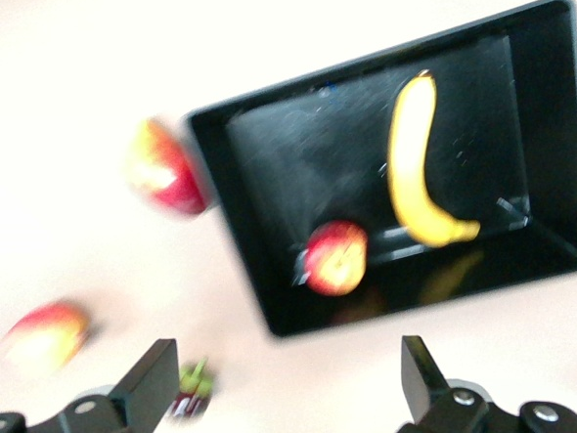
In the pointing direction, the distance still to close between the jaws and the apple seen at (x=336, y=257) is 231 millimeters.
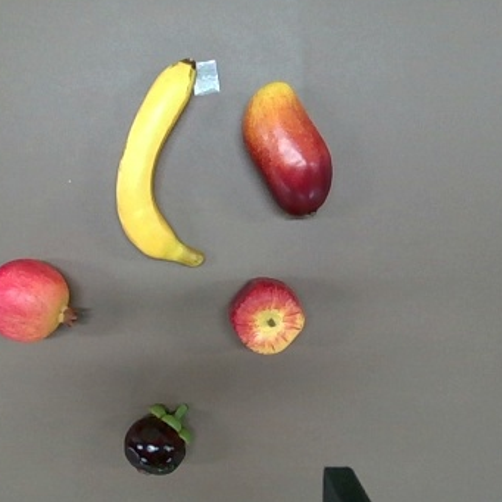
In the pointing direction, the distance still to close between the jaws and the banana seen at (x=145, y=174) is 365 millimeters.
